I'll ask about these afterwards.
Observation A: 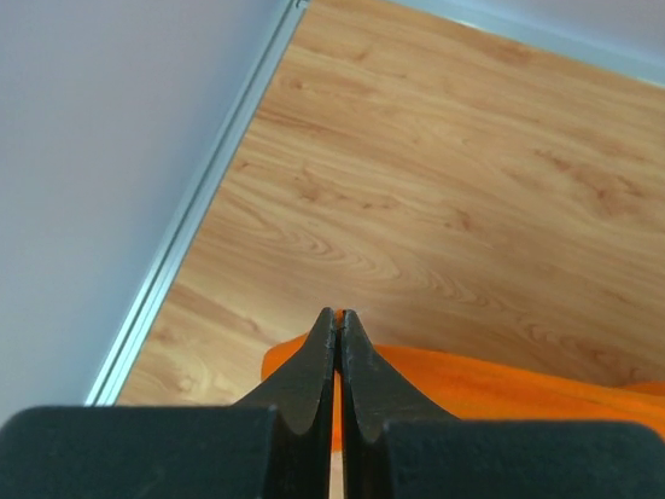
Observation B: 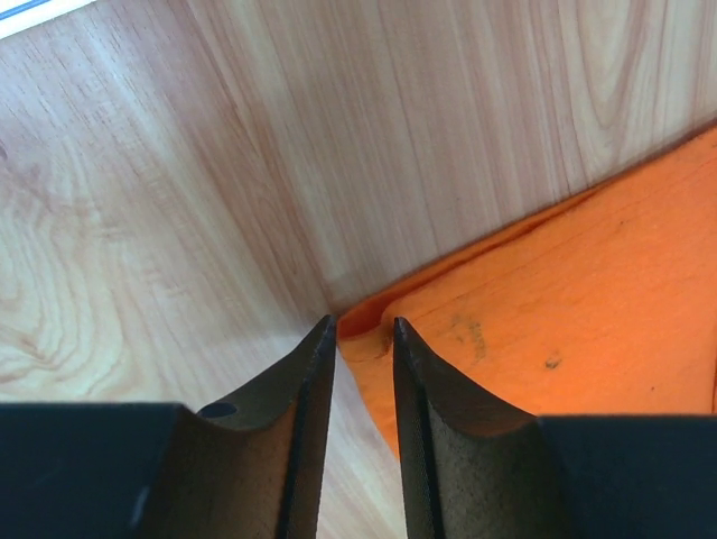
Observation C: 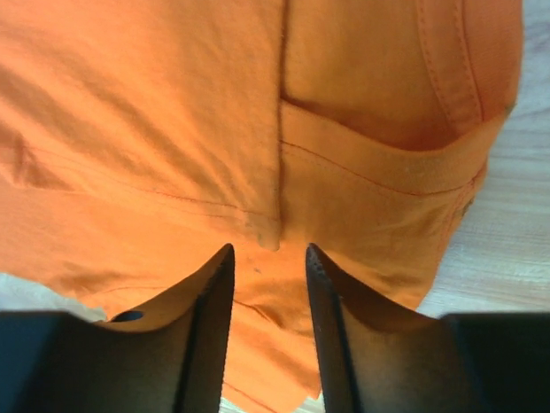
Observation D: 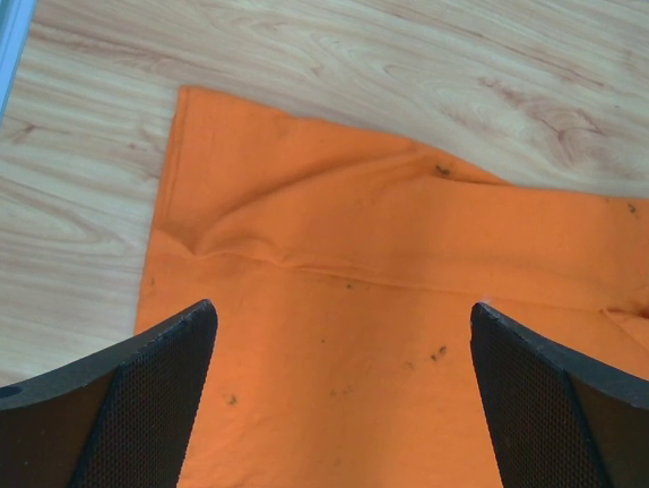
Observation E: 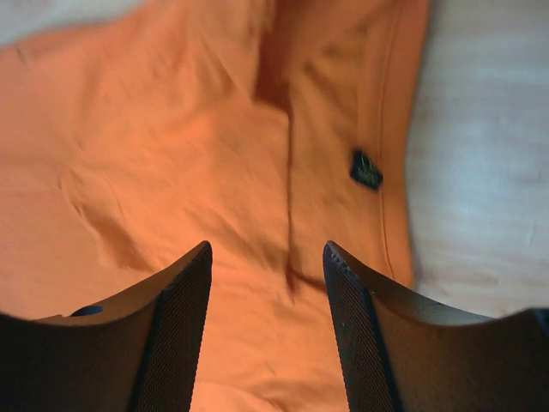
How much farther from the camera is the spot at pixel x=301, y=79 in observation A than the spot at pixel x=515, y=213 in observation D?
235 mm

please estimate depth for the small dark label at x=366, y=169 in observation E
roughly 158 mm

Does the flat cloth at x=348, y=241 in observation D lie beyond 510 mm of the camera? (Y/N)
N

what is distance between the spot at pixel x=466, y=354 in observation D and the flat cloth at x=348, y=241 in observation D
roughly 136 mm

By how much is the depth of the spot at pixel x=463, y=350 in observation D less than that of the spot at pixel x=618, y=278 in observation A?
153 mm

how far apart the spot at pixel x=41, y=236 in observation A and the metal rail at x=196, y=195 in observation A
roughly 210 mm

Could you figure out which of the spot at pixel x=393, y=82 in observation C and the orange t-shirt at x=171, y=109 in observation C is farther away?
the orange t-shirt at x=171, y=109 in observation C

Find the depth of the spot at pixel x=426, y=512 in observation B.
roughly 73 mm

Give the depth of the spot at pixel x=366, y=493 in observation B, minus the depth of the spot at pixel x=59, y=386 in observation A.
-318 mm

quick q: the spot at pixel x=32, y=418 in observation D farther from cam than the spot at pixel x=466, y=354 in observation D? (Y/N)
N

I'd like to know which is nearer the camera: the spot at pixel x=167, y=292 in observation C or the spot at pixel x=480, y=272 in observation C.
the spot at pixel x=167, y=292 in observation C

